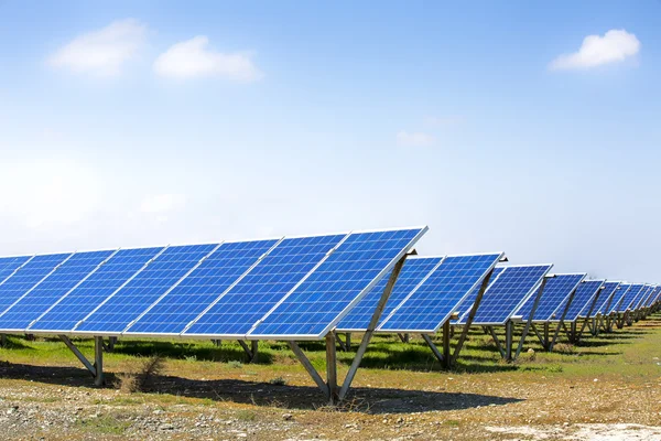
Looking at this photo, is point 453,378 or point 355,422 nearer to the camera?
point 355,422

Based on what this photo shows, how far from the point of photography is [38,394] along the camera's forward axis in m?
18.0

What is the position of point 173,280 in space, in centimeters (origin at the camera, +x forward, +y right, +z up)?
(1983, -383, -147)

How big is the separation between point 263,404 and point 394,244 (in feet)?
13.8

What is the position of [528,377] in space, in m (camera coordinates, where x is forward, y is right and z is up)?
(22.52, 5.48, -4.35)

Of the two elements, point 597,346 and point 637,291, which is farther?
point 637,291

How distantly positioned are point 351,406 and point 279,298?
262cm

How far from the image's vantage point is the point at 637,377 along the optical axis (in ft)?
73.8

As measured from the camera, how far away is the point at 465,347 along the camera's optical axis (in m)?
35.8

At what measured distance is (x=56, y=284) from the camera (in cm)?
2292

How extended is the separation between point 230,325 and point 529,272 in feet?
65.4

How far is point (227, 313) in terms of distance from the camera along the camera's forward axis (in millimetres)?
16766

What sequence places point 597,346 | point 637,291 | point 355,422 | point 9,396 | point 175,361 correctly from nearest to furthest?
point 355,422, point 9,396, point 175,361, point 597,346, point 637,291

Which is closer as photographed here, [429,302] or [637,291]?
[429,302]

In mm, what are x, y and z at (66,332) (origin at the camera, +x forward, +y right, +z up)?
(19344, -6283, -2663)

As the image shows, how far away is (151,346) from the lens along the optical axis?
31.4m

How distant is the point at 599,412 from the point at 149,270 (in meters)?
11.8

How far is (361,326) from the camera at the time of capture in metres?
25.0

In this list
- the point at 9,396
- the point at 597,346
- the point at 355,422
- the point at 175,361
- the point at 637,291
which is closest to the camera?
the point at 355,422

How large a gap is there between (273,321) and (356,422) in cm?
285

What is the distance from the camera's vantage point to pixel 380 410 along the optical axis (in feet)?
51.3

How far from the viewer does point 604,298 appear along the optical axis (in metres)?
53.7

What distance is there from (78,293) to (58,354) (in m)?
8.13
